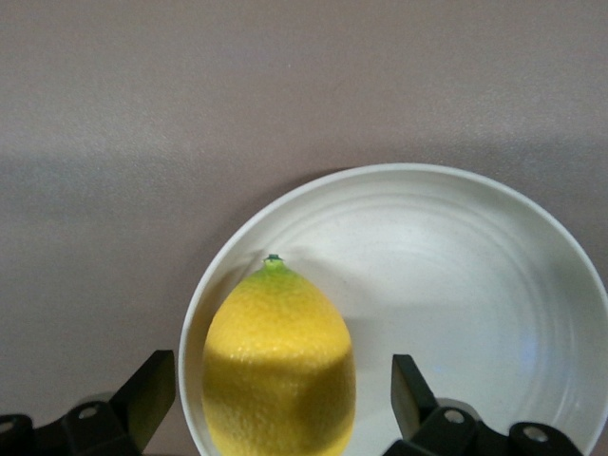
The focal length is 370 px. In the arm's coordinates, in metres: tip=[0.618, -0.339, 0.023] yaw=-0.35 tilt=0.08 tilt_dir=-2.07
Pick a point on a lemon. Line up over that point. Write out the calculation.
Lemon: pixel (279, 365)
Spot straight below the gripper: (283, 371)
Offset right in the image ≈ 0.002 m
Offset up in the image ≈ 0.022 m
Image right, in the arm's axes = (cos(yaw), sin(yaw)) = (cos(-0.35), sin(-0.35)) = (0.939, -0.343)
Image up, in the arm's axes = (-sin(yaw), cos(yaw)) = (0.343, 0.939)
Move = offset right × image right + offset up × image up = 0.002 × (0.939, -0.343) + 0.022 × (0.343, 0.939) = (0.009, 0.020) m
New position = tip + move = (0.618, -0.339) + (0.009, 0.020) = (0.627, -0.319) m
Distance to move = √(0.009² + 0.020²) = 0.022 m
Lined up before moving (within 0.02 m)? 0.022 ≥ 0.02, so no
